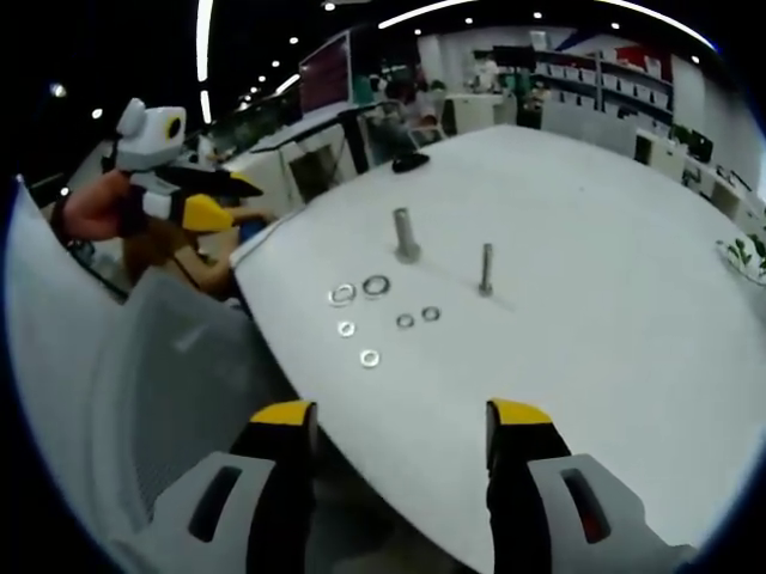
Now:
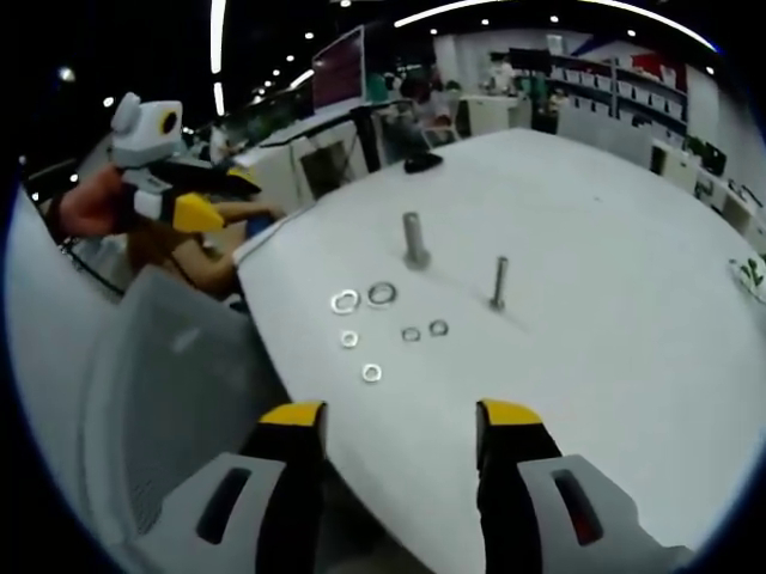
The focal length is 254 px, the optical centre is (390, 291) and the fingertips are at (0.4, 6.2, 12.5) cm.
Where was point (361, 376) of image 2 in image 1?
[360, 362]
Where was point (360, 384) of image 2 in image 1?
[359, 369]
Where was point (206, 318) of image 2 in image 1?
[208, 318]
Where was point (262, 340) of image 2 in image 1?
[263, 335]
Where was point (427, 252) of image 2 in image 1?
[418, 246]
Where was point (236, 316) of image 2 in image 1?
[236, 315]
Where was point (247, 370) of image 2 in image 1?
[247, 367]
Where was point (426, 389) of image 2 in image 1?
[422, 371]
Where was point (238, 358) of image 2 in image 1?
[239, 356]
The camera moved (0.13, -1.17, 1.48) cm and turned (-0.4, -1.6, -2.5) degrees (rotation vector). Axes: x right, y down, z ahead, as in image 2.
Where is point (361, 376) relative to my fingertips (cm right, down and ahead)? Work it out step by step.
Same point in image 1: (360, 362)
Lens distortion: too large to triangulate
Estimated depth ≈ 22.0 cm
Right of the camera ≈ -2.6 cm
Down from the camera ≈ 7.7 cm
From the fingertips = (right, down, depth) - fingertips = (-2.6, 7.7, 22.0) - (0.4, 6.2, 12.5) = (-3.0, 1.5, 9.5) cm
Between the fingers? no
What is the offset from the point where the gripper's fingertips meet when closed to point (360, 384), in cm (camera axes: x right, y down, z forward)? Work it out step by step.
Same point in image 1: (359, 369)
Lens distortion: too large to triangulate
Estimated depth ≈ 21.5 cm
Right of the camera ≈ -2.7 cm
Down from the camera ≈ 8.3 cm
From the fingertips = (right, down, depth) - fingertips = (-2.7, 8.3, 21.5) - (0.4, 6.2, 12.5) = (-3.1, 2.1, 9.0) cm
Between the fingers? no
